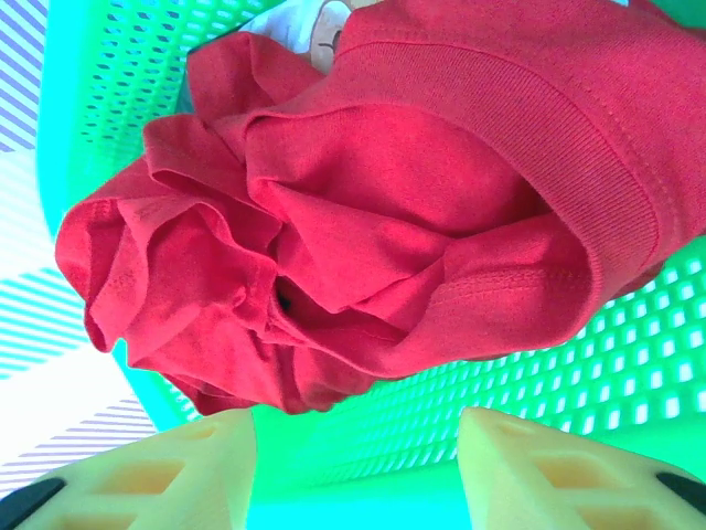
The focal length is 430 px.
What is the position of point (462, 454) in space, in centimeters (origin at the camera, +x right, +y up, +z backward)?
(2.4, -3.9, -8.9)

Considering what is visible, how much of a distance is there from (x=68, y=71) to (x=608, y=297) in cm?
24.9

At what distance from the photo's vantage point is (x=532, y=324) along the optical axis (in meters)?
0.123

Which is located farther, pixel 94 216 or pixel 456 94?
pixel 94 216

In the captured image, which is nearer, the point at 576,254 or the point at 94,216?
the point at 576,254

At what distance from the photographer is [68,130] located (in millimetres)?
241

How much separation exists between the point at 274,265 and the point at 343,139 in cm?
6.5

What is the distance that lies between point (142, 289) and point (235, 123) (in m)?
0.079

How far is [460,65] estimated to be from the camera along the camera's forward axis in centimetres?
11.8

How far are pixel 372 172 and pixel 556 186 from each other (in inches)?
2.54

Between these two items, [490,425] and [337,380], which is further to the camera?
[337,380]

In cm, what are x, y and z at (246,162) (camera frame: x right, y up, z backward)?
(-4.0, 4.1, -17.2)

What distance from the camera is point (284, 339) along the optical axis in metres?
0.204

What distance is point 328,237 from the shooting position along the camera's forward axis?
0.155m

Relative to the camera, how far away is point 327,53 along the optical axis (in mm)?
204

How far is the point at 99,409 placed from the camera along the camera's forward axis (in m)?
0.417

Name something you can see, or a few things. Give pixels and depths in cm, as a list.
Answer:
- red cloth (364, 199): 15.7 cm

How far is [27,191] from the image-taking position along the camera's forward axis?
0.930ft
